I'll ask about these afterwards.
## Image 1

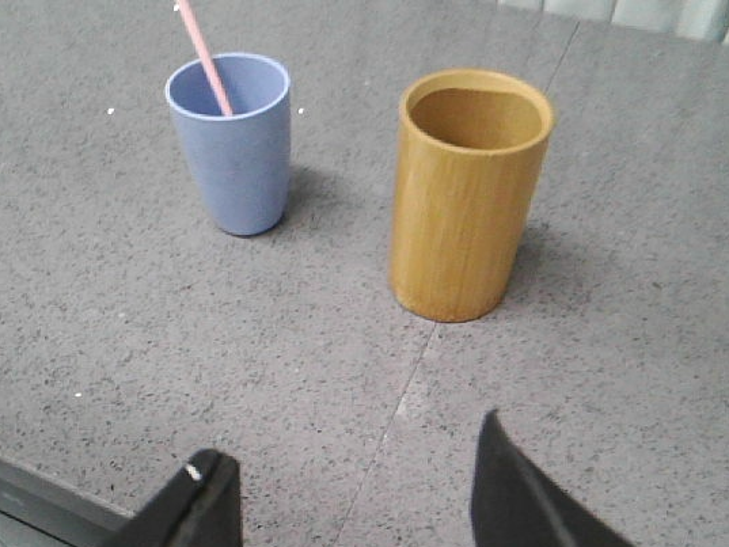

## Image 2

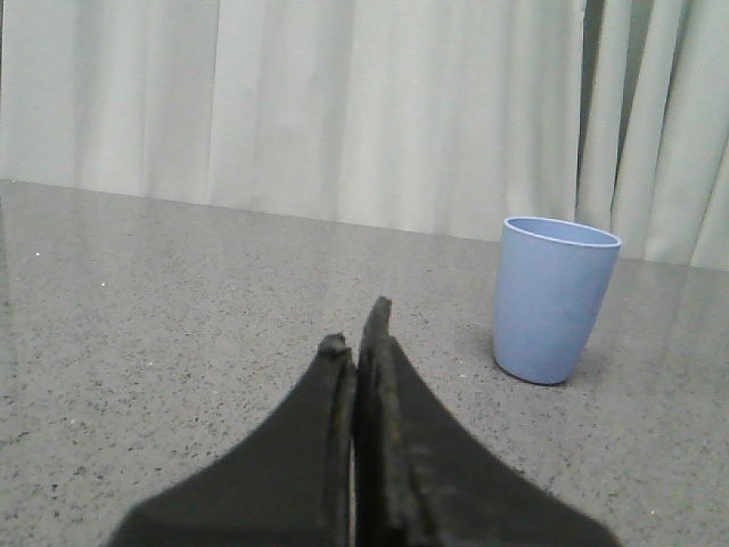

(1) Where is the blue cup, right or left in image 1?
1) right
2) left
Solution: 2
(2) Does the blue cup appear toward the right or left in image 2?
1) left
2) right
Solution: 2
